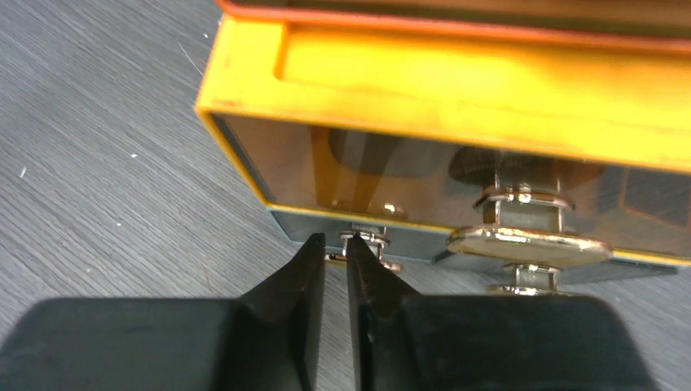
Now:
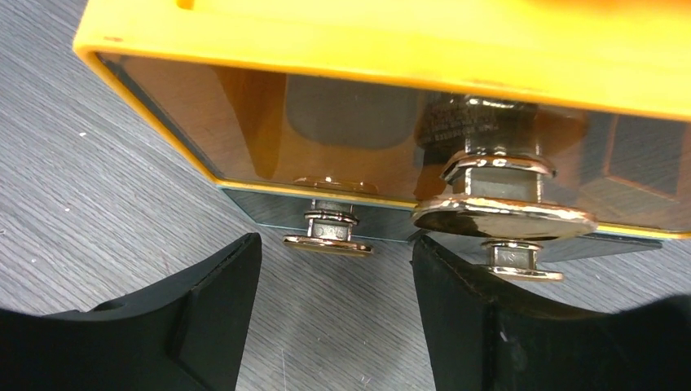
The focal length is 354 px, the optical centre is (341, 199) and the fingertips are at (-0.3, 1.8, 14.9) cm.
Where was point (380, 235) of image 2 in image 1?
[406, 254]
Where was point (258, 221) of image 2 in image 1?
[293, 239]
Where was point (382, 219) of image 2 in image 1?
[410, 240]
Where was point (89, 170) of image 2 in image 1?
[139, 189]
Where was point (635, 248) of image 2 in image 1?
[654, 273]
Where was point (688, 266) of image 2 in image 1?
out of view
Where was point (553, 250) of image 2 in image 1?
[573, 273]
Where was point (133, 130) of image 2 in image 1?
[178, 153]
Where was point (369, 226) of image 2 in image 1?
[397, 246]
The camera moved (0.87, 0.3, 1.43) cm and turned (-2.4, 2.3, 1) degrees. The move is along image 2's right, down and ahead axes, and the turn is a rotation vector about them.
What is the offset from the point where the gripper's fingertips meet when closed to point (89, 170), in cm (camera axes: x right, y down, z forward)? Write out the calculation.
In image 1: (139, 189)
Lens distortion: small
Corrected for the turn = (139, 189) rotated by (2.4, -2.3, -1) degrees = (119, 177)
Parallax in x = 119 - 89 = 30 px
Pixels from centre = 119 - 341 = -222 px
Depth = (focal length × move right - pixels from centre × move ahead) / parallax = (354 × 0.87 - (-222) × 1.43) / 30 = (307.98 - (-317.46)) / 30 = 625.44 / 30 = 20.8 cm
Right of the camera ≈ -15.0 cm
Down from the camera ≈ -1.7 cm
From the fingertips = (right, down, depth) - fingertips = (-15.0, -1.7, 20.8) - (-0.3, 1.8, 14.9) = (-14.7, -3.5, 5.9) cm
Between the fingers? no
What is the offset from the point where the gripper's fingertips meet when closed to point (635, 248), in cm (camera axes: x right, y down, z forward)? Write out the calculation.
In image 1: (654, 273)
Lens distortion: small
Corrected for the turn = (654, 273) rotated by (2.4, -2.3, -1) degrees = (628, 250)
Parallax in x = 628 - 635 = -7 px, too small to triangulate
Depth ≈ 13.3 cm
Right of the camera ≈ 11.3 cm
Down from the camera ≈ 1.9 cm
From the fingertips = (right, down, depth) - fingertips = (11.3, 1.9, 13.3) - (-0.3, 1.8, 14.9) = (11.6, 0.1, -1.6) cm
Between the fingers? no
